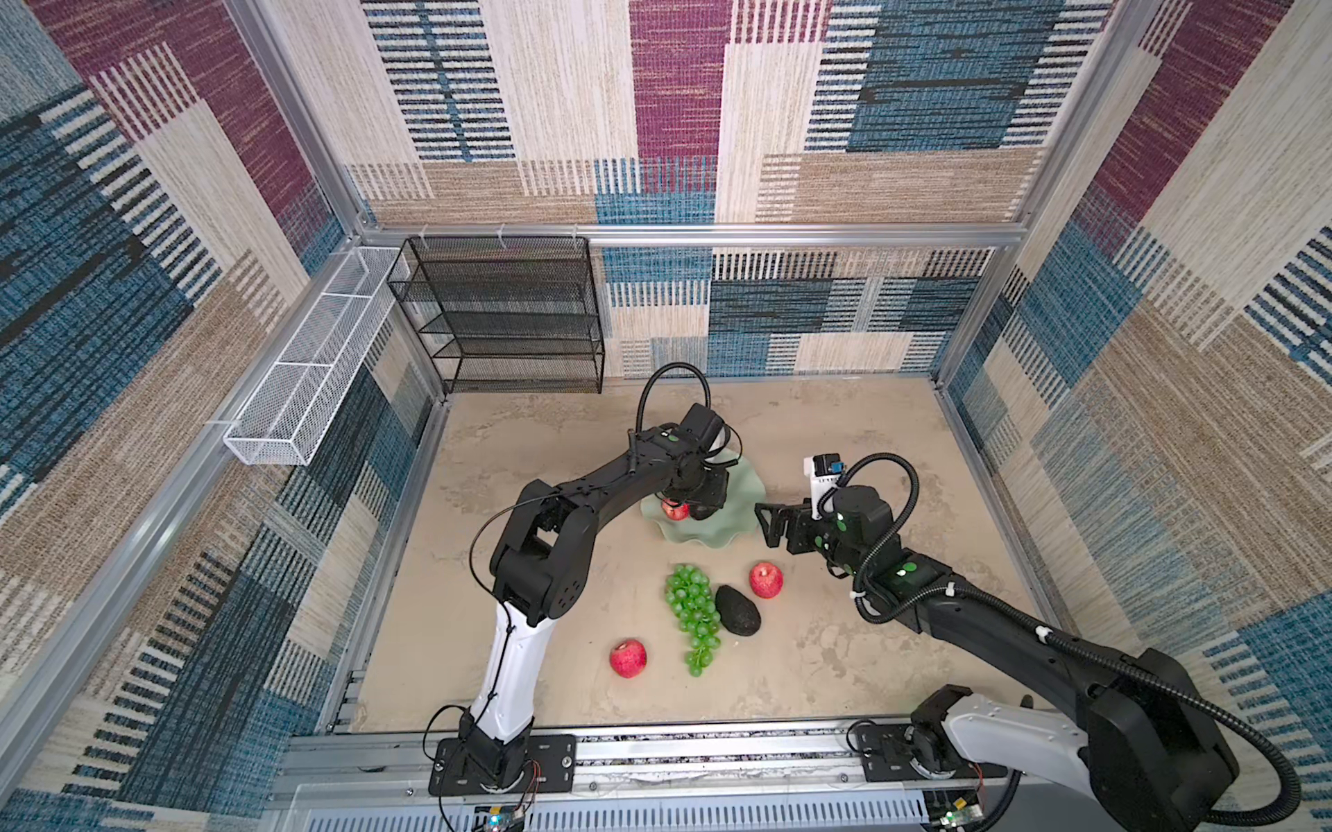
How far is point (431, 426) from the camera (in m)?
1.222
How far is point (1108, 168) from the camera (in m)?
0.791
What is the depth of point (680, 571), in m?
0.898
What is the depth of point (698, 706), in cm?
80.1
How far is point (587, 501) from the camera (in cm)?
57.7
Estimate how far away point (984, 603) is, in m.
0.547
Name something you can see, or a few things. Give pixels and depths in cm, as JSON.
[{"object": "green grape bunch", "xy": [691, 598], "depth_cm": 86.8}, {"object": "black wire shelf rack", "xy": [497, 315], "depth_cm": 112.9}]
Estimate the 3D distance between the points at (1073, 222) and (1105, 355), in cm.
23.3
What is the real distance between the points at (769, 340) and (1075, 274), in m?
0.554
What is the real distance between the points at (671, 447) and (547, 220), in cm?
52.4
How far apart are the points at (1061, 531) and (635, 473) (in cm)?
77.1
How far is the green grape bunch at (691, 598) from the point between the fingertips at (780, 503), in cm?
21.4
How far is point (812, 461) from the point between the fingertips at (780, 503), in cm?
12.1
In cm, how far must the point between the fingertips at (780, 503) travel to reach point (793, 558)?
15.7
